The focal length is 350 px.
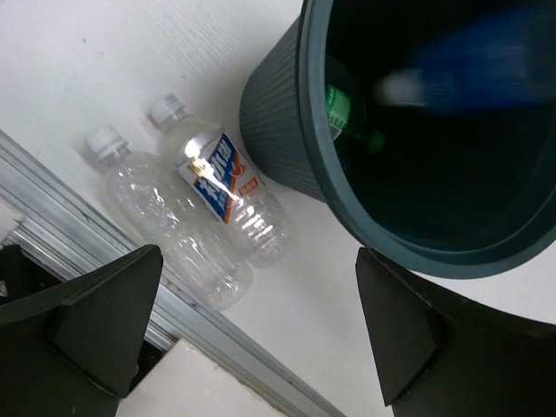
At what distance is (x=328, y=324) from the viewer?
1.534 ft

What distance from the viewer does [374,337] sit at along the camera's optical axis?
0.12m

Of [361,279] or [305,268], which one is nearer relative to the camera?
[361,279]

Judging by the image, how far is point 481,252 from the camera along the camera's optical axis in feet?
0.73

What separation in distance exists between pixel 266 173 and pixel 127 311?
0.932 feet

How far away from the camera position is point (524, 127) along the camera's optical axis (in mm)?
275

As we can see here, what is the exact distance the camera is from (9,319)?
71 mm

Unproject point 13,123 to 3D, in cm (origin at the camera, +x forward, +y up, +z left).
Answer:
(31.9, 7.9, 24.6)

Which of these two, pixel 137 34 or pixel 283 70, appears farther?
pixel 137 34

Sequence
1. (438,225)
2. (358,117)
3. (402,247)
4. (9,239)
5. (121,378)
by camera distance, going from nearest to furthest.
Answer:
(121,378), (402,247), (438,225), (9,239), (358,117)

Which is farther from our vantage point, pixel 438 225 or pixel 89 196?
pixel 89 196

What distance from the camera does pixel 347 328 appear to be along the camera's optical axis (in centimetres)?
47.9

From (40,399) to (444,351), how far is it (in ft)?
0.28

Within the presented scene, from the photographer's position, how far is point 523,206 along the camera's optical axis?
251 millimetres

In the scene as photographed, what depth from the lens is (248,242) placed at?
36.6 centimetres

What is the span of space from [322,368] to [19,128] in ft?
1.47

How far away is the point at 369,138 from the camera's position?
1.395ft

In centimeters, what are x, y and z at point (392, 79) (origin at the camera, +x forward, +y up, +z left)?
(34.5, 12.5, -11.1)

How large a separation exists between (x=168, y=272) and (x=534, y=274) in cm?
60.0

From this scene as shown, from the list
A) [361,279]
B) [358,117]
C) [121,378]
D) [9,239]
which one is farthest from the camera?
[358,117]

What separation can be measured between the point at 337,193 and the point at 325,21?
0.08 meters

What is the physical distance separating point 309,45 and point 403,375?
133 millimetres

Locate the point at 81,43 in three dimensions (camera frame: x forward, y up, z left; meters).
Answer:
(0.329, 0.157, 0.187)
